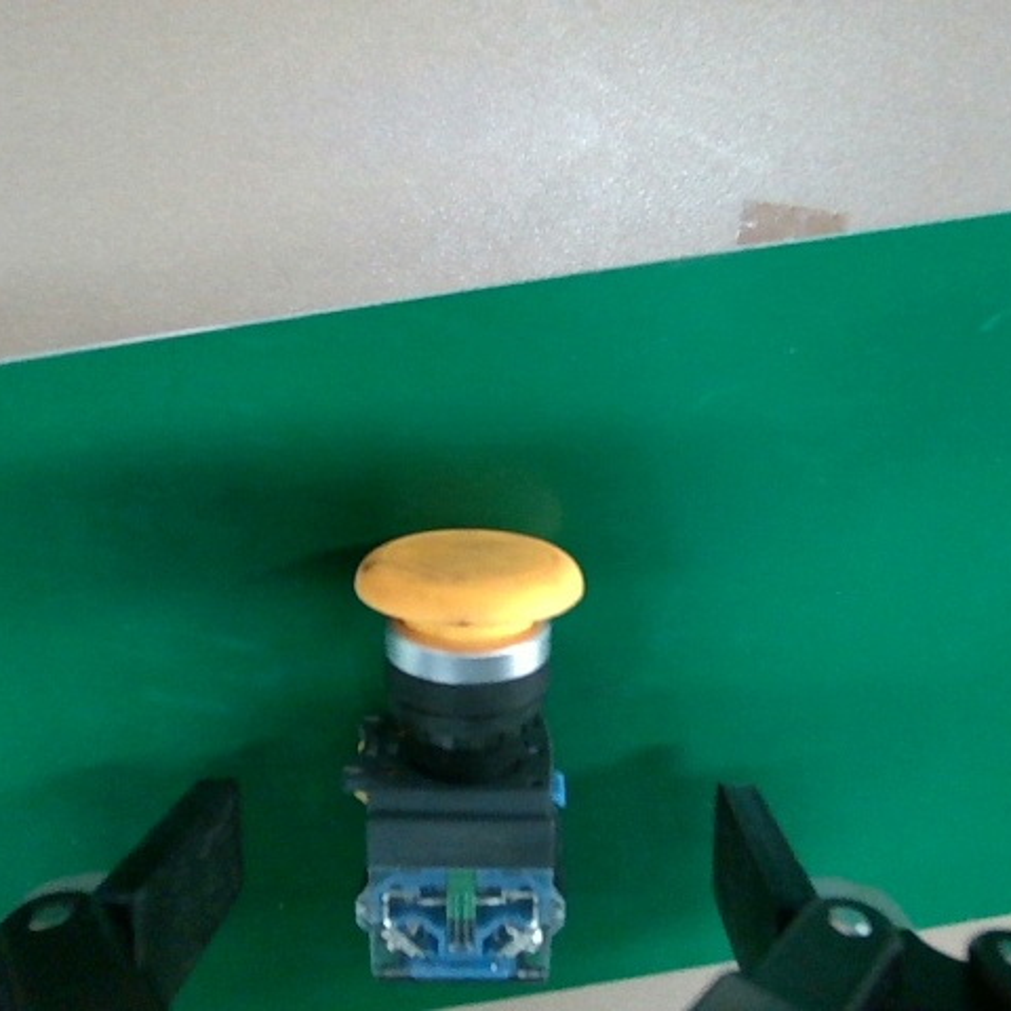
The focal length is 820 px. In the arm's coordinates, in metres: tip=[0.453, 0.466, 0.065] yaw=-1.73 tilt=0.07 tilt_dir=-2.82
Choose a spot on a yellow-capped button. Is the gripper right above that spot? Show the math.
Yellow-capped button: pixel (464, 727)
Spot straight below the gripper: (484, 805)
Offset right in the image ≈ -0.002 m
Offset up in the image ≈ 0.029 m
Image right, in the arm's axes = (cos(yaw), sin(yaw)) = (cos(-1.73), sin(-1.73)) = (-0.159, -0.987)
Image up, in the arm's axes = (-sin(yaw), cos(yaw)) = (0.987, -0.159)
Move = offset right × image right + offset up × image up = -0.002 × (-0.159, -0.987) + 0.029 × (0.987, -0.159) = (0.029, -0.003) m
Target = tip + move = (0.453, 0.466) + (0.029, -0.003) = (0.482, 0.463) m
Length of the move = √(0.029² + (-0.003)²) = 0.029 m
Lined up (within 0.02 m)? 0.029 ≥ 0.02, so no
